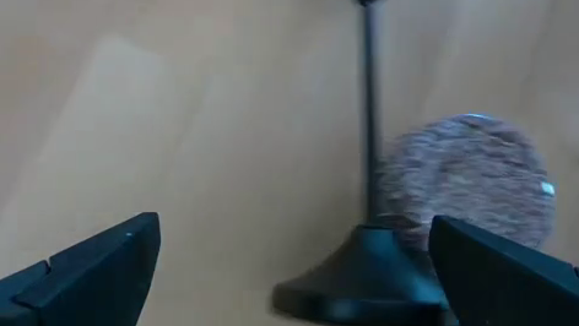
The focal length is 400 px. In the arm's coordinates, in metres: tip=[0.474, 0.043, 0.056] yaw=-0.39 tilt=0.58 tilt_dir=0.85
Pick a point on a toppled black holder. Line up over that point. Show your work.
Toppled black holder: pixel (366, 269)
Spot straight below the gripper: (254, 235)
Error right in the image ≈ 0.027 m
Error up in the image ≈ -0.011 m
Image right, in the arm's axes = (cos(yaw), sin(yaw)) = (cos(-0.39), sin(-0.39)) = (0.925, -0.380)
Image up, in the arm's axes = (-sin(yaw), cos(yaw)) = (0.380, 0.925)
Move = error right × image right + error up × image up = 0.027 × (0.925, -0.380) + (-0.011) × (0.380, 0.925) = (0.021, -0.020) m
Goal = tip + move = (0.474, 0.043) + (0.021, -0.020) = (0.495, 0.023) m
Distance to move = √(0.021² + (-0.020)²) = 0.029 m
Lined up to begin with (within 0.02 m)? 0.029 ≥ 0.02, so no
